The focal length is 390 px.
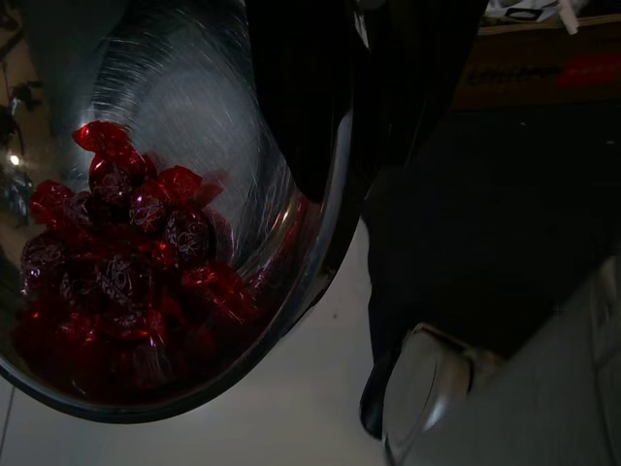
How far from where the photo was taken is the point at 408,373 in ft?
0.871

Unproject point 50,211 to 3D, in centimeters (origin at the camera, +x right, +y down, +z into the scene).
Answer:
(-10.0, -0.7, 15.1)

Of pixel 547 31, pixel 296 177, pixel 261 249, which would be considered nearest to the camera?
pixel 296 177

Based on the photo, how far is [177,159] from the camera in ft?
0.486

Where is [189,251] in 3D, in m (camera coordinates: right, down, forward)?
(-0.040, 0.008, 0.131)

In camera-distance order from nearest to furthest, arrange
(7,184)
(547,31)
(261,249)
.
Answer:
(261,249)
(7,184)
(547,31)

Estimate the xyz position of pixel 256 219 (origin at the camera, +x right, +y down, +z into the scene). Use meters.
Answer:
(-0.017, -0.003, 0.127)

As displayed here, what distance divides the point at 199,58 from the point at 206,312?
0.087 metres

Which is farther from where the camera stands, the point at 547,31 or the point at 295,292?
the point at 547,31

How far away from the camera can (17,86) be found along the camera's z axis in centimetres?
16.1

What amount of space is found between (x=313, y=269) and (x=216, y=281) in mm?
57

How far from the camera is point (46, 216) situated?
6.04 inches

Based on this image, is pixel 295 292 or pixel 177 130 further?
pixel 177 130

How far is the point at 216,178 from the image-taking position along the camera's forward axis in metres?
0.140

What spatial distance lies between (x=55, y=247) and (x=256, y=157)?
0.081m

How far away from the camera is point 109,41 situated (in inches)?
5.93

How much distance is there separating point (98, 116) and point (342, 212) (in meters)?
0.137

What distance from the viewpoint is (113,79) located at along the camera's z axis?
0.516ft

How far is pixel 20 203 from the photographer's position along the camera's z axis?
164mm

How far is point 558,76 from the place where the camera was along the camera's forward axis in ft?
1.430

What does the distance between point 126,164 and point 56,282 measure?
0.049 m
